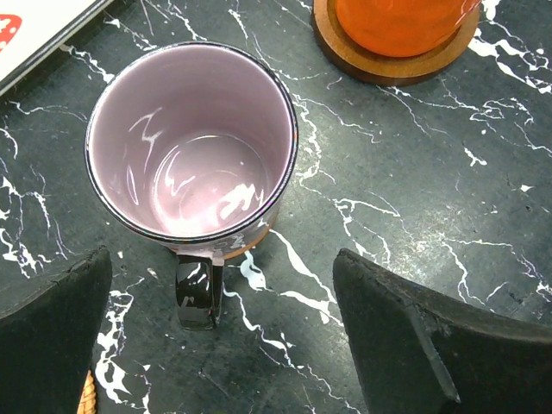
1. Laying a cloth over one half of the frame, right or left, which half leaves the orange cup at pixel x=399, y=28 uncovered? Answer in JSON.
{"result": "left"}
2. Which direction of camera yaw, right or left, would bring the smooth coaster at pixel x=377, y=69 closer to the middle of the image? Answer in JSON.
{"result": "right"}
